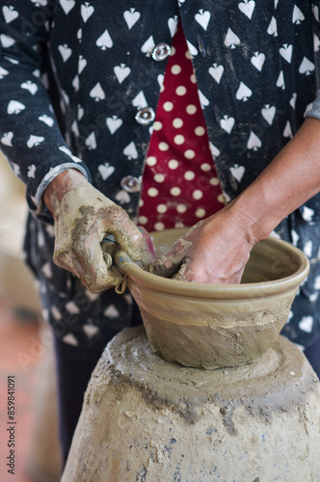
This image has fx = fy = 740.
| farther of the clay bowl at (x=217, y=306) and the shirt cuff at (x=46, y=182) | the shirt cuff |
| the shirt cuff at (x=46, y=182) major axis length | 10.6 centimetres |
